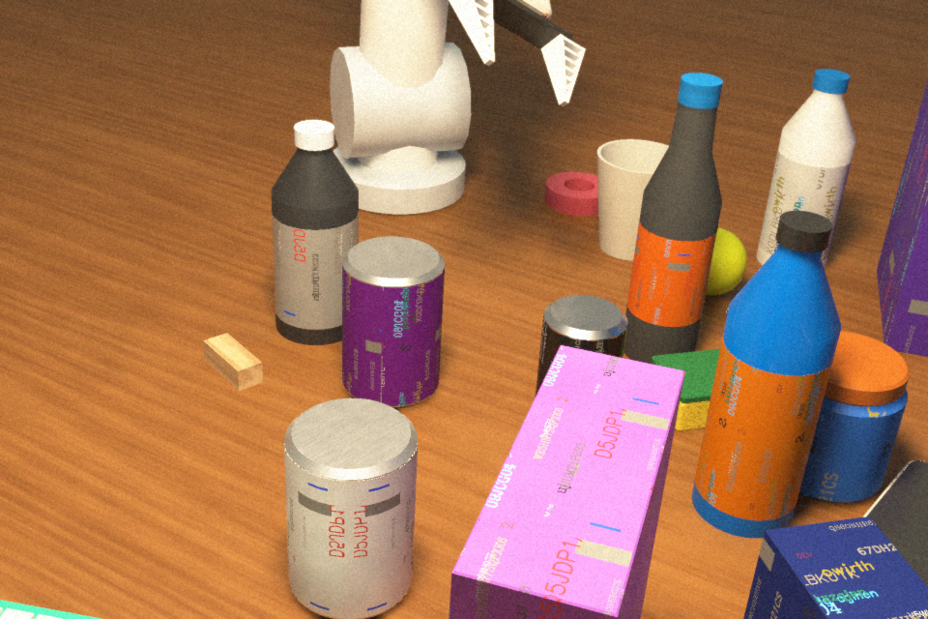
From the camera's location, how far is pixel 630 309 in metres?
0.897

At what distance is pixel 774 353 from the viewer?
661mm

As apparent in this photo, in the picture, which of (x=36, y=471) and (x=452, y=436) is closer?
(x=36, y=471)

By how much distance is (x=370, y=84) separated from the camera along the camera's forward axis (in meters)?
1.069

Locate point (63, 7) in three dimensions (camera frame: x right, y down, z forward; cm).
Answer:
(-60.7, -45.7, 169.6)

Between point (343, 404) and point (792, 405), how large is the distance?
0.270 m

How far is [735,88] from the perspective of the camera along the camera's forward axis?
60.23 inches

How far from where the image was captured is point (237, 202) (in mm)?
1130

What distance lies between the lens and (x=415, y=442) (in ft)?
2.039

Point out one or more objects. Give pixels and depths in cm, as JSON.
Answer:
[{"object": "bottle", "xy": [677, 230], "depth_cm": 84.0}, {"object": "can", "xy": [350, 507], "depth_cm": 60.1}]

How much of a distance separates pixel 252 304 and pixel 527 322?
235 millimetres

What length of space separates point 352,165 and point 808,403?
0.595 m

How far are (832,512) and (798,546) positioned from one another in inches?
6.05

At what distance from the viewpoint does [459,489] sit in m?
0.756

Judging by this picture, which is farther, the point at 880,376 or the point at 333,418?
the point at 880,376

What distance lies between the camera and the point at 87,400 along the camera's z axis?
0.821 m

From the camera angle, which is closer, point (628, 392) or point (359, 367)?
point (628, 392)

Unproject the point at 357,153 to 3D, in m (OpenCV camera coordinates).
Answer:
(-0.105, -0.154, 1.105)
